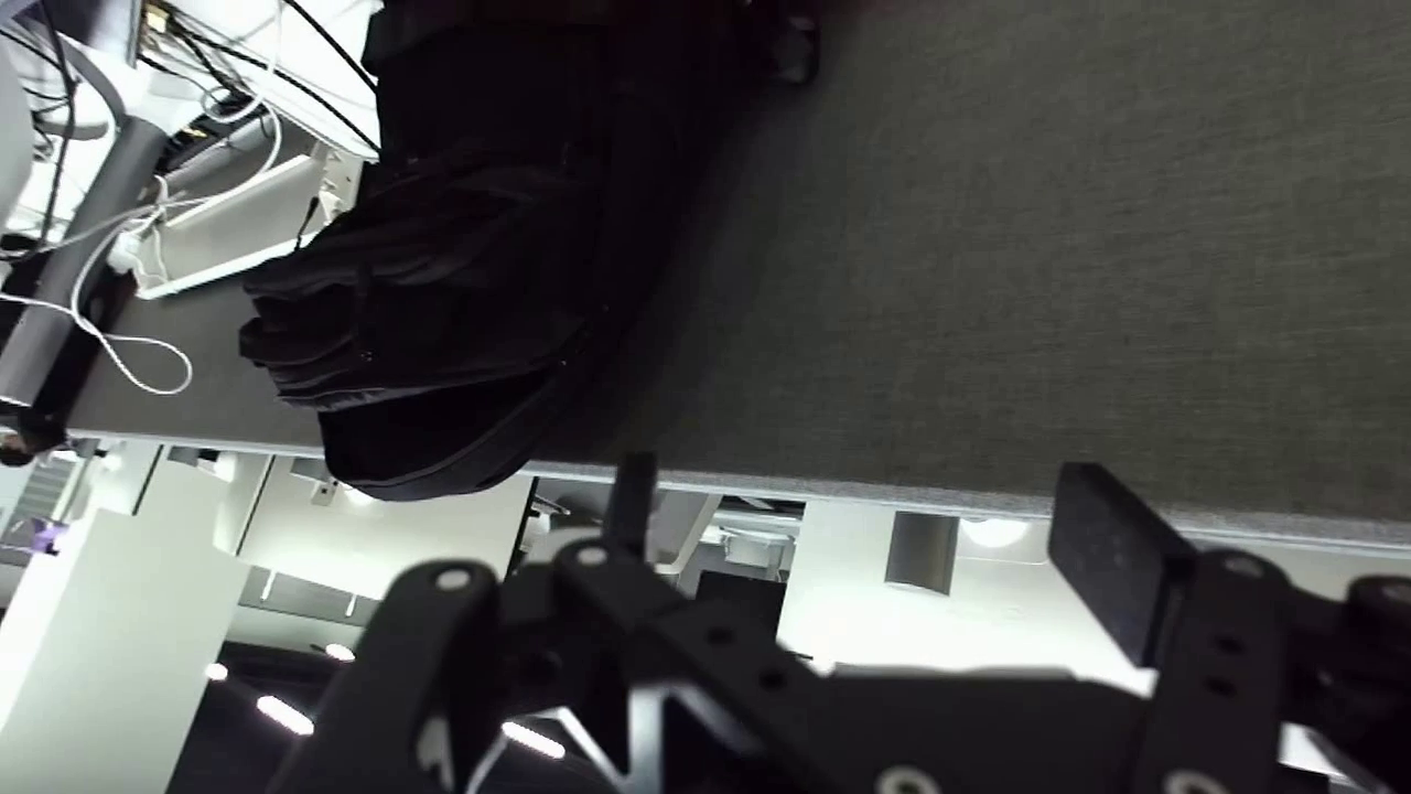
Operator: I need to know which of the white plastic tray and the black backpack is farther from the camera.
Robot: the white plastic tray
